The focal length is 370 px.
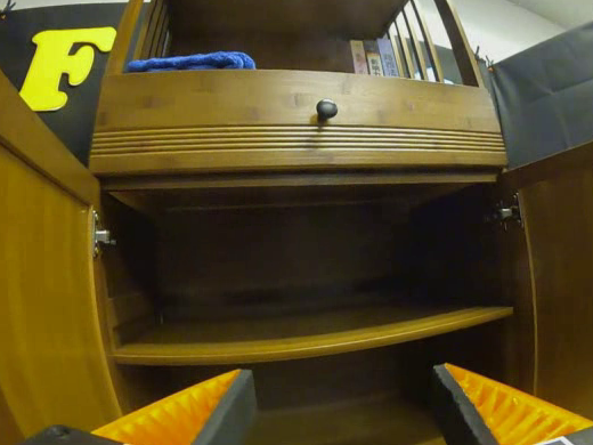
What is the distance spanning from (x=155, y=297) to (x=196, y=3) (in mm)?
736

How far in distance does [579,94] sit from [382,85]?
39.97 inches

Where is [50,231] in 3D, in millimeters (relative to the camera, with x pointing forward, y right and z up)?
(236, -191, -11)

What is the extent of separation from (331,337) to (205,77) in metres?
0.402

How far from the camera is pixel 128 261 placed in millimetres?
488

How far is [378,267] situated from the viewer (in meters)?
0.764

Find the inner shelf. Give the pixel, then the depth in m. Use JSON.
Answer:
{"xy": [301, 336], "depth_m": 0.451}

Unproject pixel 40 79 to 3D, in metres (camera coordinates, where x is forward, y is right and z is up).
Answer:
(0.732, -0.707, 0.415)

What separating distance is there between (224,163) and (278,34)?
2.123 ft

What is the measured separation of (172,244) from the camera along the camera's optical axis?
0.720 m

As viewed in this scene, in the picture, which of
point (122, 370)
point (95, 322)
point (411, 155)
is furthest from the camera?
point (411, 155)

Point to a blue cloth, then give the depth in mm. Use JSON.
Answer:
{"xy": [191, 62], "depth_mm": 458}

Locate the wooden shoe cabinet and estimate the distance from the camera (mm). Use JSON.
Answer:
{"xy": [295, 129], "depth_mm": 421}

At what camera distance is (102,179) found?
37.7cm

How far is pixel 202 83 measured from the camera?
16.28 inches

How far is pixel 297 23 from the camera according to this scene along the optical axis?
79.6 centimetres

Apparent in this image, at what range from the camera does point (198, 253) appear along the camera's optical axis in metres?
0.725

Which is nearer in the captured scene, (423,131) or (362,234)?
(423,131)

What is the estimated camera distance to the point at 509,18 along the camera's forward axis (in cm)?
172.8

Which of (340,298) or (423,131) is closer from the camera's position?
(423,131)
